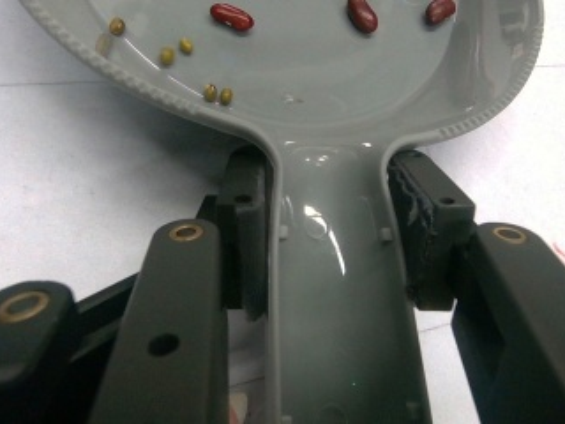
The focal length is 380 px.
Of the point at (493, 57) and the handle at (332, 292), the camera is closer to the handle at (332, 292).
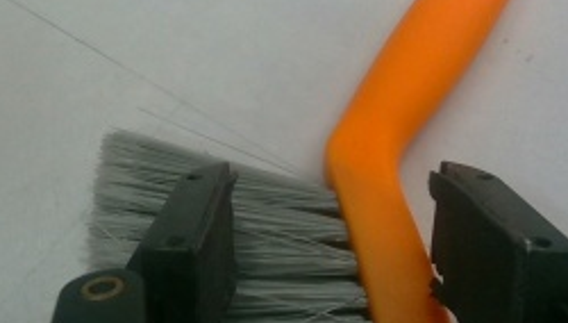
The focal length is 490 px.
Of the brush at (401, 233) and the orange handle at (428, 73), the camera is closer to the brush.
